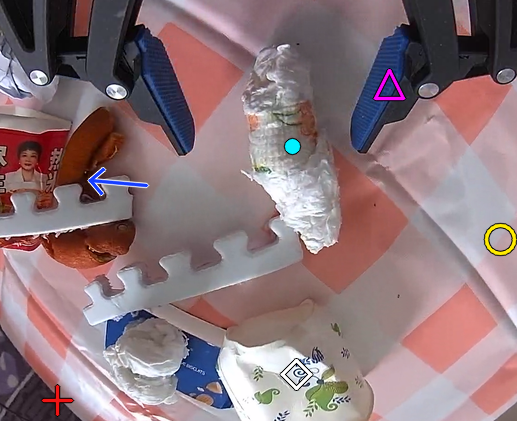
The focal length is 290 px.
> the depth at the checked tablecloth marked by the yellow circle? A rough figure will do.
~0.13 metres.
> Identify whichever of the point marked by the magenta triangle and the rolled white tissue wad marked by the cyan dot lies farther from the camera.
The rolled white tissue wad marked by the cyan dot.
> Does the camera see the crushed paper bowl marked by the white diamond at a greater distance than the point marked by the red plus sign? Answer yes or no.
No.
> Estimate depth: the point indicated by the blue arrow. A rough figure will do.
~0.14 metres.
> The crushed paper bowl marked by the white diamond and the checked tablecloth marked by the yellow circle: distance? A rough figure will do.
~0.14 metres.
